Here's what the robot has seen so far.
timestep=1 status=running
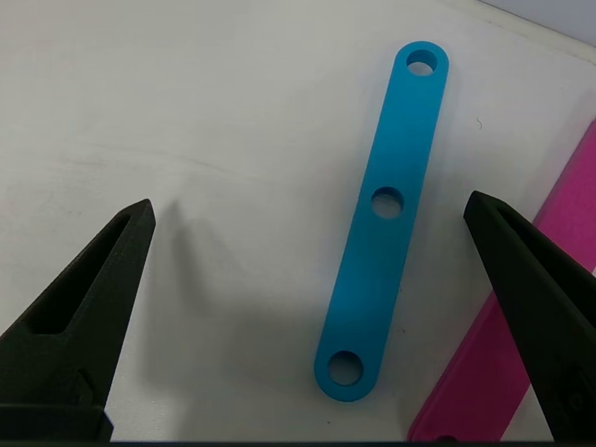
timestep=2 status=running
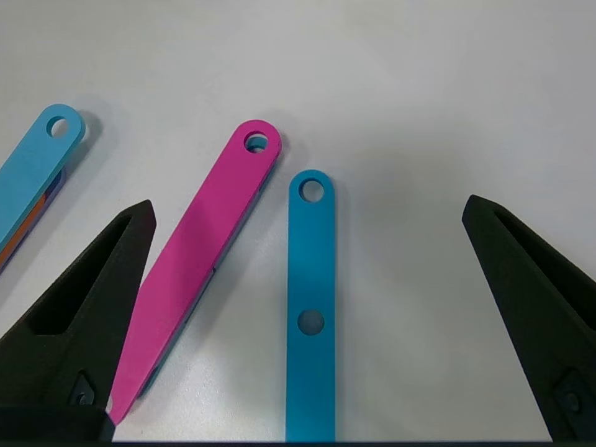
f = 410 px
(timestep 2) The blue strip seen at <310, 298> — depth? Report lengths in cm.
15.2 cm, roughly.
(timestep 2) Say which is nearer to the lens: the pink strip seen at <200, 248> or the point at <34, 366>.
That's the point at <34, 366>.
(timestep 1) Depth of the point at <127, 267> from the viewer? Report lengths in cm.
About 10.2 cm from the camera.
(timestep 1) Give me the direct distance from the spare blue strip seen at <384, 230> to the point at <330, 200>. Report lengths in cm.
About 2.1 cm, straight-line.
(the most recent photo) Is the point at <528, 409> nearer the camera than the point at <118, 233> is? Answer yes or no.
no
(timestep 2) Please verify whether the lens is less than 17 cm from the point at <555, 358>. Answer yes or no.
yes
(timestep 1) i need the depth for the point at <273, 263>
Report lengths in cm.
Depth: 12.9 cm.
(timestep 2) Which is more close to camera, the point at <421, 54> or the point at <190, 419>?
It's the point at <190, 419>.
